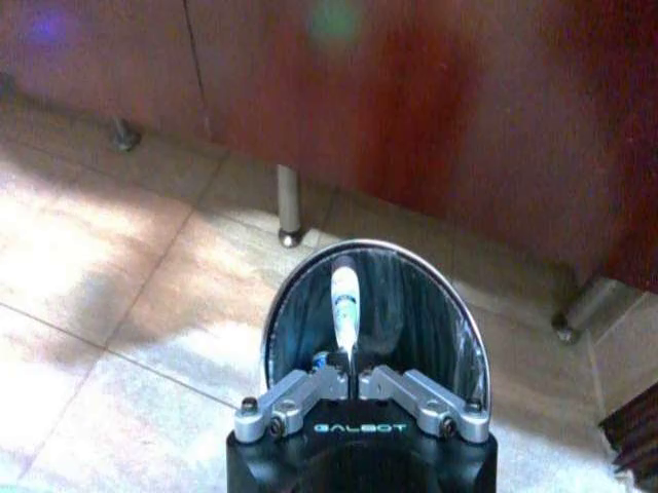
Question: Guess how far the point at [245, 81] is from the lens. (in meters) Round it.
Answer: 0.51 meters

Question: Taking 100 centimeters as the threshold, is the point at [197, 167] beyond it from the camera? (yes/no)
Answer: no

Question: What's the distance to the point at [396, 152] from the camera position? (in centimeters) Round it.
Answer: 51 centimeters

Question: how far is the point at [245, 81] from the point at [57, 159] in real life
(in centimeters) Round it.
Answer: 65 centimeters

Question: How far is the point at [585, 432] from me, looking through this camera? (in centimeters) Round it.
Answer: 58 centimeters

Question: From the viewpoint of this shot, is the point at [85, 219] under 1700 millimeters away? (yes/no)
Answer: yes

